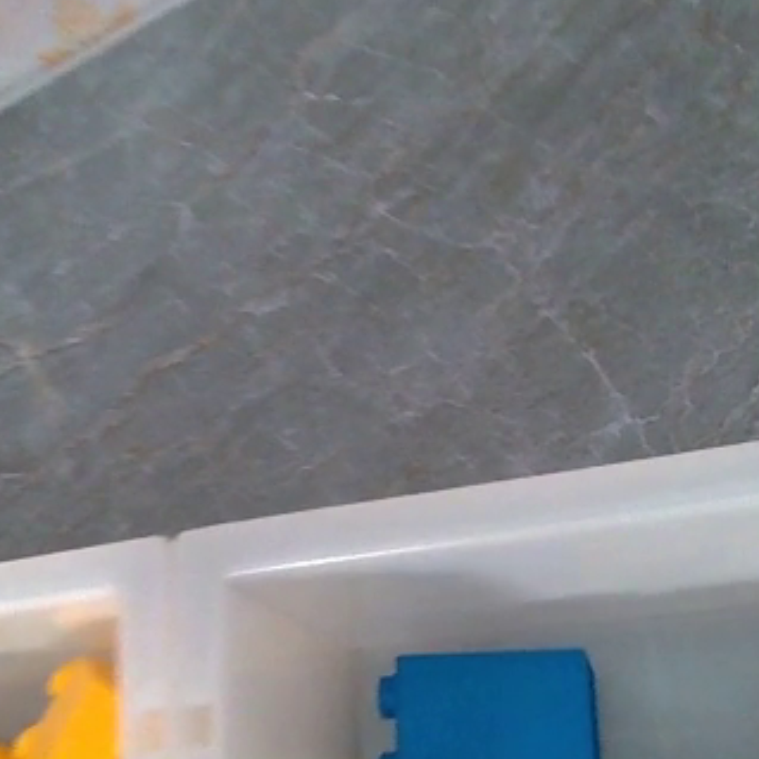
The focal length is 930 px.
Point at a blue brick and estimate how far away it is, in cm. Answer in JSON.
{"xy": [486, 731], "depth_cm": 18.2}
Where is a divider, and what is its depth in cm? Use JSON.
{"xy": [172, 738], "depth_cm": 15.5}
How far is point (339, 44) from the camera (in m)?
0.295
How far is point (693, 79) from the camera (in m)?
0.248
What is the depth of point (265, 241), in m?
0.281
